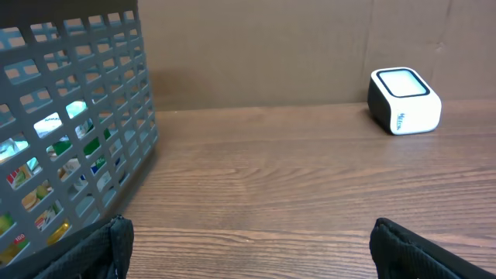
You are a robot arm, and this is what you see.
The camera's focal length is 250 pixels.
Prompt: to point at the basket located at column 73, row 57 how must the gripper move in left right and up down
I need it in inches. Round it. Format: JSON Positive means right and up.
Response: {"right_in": -6, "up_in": 2}

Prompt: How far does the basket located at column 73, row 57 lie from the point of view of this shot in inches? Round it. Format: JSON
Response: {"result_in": 9}

